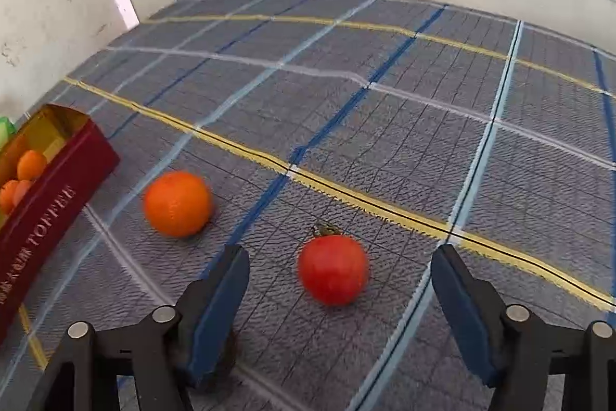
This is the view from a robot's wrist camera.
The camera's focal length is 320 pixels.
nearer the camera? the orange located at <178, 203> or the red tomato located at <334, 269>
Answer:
The red tomato.
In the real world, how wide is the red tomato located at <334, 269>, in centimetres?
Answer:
Roughly 3.1 cm.
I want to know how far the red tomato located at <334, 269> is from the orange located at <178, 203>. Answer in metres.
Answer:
Roughly 0.094 m.
